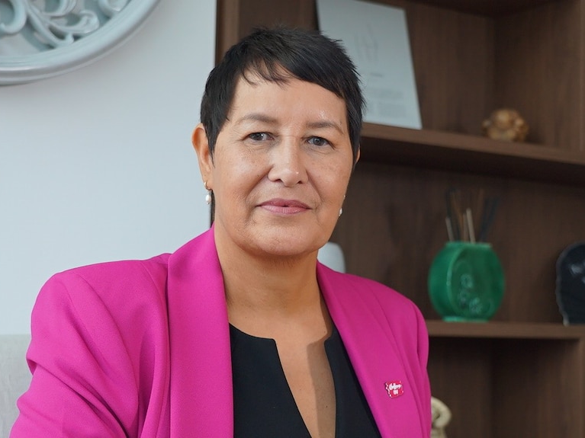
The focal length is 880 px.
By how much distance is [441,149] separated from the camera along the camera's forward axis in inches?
91.8

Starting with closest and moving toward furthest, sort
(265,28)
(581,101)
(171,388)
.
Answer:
(171,388) < (265,28) < (581,101)

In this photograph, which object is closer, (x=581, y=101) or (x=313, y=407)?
(x=313, y=407)

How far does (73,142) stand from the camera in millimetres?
1753

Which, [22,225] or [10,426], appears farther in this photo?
[22,225]

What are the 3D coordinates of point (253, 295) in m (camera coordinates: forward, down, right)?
(1.51, 0.13, -0.07)

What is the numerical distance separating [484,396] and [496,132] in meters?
0.82

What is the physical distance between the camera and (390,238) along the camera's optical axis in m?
2.60

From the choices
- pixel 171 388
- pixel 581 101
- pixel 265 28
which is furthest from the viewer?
pixel 581 101

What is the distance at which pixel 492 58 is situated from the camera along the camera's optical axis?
2802mm

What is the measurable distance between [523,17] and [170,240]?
143 cm

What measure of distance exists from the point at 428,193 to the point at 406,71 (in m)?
0.37

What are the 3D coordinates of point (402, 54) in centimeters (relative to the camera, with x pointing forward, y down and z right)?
(256, -48, 32)

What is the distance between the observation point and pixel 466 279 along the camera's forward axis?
7.99 feet

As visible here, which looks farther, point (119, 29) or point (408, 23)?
point (408, 23)

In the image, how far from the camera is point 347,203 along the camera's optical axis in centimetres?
254

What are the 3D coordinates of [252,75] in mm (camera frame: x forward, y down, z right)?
(1434, -235, -66)

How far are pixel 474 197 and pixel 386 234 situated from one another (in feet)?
1.04

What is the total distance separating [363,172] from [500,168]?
41 cm

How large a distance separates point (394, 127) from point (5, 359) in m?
1.21

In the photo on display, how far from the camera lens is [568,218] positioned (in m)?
2.87

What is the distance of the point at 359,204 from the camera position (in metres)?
2.56

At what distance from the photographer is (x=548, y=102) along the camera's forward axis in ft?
8.39
